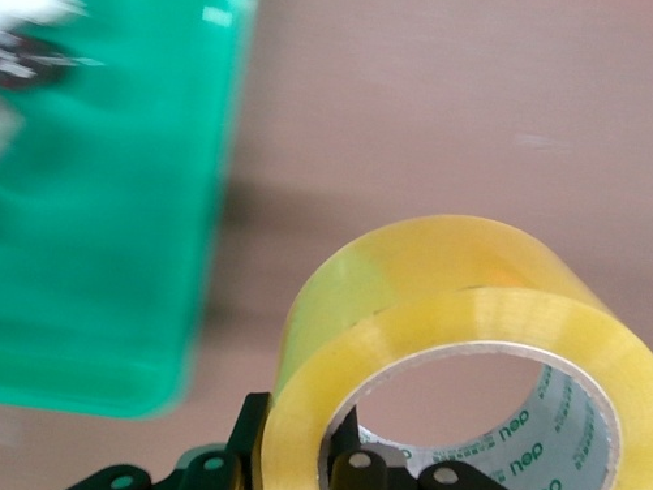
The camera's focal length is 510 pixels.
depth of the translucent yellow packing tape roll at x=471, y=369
0.424 metres or so.
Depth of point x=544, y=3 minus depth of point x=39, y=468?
About -0.076 metres.
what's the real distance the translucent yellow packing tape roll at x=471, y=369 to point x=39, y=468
0.359 metres or so.
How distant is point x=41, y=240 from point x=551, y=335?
roughly 0.336 metres
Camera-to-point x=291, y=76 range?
Maybe 0.330 metres.
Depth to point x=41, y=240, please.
It's about 0.344 metres away.
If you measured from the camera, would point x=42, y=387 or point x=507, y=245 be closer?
Closer: point x=507, y=245
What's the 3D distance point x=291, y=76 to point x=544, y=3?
Just about 0.178 metres.
